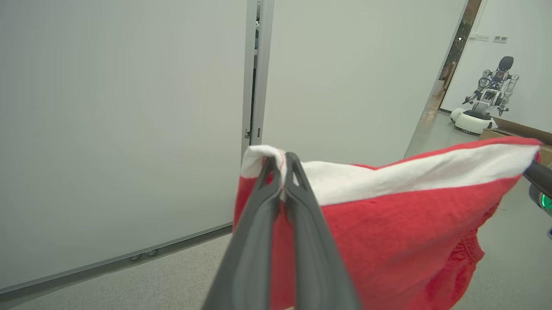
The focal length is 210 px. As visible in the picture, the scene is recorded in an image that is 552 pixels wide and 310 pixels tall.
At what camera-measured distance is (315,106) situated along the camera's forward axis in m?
0.845

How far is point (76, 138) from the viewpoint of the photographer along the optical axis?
514 mm

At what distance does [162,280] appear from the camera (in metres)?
0.388

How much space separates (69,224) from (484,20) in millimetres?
4791

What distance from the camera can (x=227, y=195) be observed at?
0.838 m

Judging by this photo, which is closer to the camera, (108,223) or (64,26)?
(64,26)

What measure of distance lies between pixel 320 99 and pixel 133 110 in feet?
2.073

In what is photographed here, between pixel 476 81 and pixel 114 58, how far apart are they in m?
4.392

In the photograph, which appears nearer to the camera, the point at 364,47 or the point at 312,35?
the point at 312,35

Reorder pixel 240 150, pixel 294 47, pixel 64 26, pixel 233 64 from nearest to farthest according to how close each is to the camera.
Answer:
pixel 64 26
pixel 233 64
pixel 294 47
pixel 240 150

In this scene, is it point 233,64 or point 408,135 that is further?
point 408,135

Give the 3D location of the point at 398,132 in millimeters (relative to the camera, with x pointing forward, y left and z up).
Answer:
(1198, -705, 85)

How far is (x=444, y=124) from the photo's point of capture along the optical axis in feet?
10.680

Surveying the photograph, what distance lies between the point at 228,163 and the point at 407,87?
96.1 centimetres

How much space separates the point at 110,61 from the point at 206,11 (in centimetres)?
26.7

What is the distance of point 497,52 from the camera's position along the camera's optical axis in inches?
109.11

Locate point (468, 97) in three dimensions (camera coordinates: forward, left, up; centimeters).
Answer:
(311.6, -296.2, 76.9)

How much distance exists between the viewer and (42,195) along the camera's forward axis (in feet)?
1.724

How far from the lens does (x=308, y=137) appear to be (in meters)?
0.899

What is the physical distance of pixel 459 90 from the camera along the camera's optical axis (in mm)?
3368

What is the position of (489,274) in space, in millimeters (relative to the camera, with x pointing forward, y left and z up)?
(476, -520, -310)

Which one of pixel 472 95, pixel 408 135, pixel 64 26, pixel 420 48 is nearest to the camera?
pixel 64 26

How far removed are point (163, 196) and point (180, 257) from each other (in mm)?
326
